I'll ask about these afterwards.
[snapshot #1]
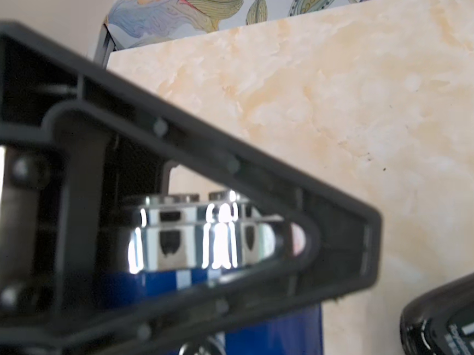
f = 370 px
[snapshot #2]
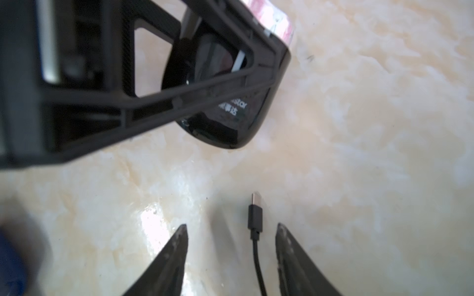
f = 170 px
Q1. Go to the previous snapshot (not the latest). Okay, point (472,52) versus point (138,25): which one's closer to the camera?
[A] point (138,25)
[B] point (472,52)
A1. B

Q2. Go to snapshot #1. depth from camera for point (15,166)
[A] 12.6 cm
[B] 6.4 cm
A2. B

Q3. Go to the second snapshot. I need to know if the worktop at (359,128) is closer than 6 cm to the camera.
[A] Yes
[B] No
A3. B

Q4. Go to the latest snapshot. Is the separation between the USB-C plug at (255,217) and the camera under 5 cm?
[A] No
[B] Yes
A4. A

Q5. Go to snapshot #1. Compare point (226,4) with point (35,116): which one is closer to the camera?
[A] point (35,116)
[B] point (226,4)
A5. A

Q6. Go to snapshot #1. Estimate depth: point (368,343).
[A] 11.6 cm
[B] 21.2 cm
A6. B

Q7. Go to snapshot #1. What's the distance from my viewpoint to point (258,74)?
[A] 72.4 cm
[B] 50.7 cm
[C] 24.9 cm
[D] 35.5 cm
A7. D

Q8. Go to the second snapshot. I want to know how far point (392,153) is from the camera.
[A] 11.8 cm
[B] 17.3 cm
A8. A

